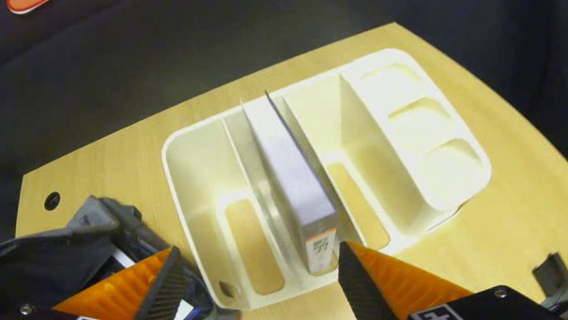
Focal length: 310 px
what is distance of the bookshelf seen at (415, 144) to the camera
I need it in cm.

Roughly 31.5 centimeters.

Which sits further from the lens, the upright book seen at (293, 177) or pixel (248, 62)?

Pixel (248, 62).

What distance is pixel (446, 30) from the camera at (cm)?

Roughly 72.2 centimeters.

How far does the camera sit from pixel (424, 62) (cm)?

Roughly 59.2 centimeters.

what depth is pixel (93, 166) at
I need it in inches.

Roughly 22.4 inches.

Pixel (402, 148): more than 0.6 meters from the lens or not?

No.

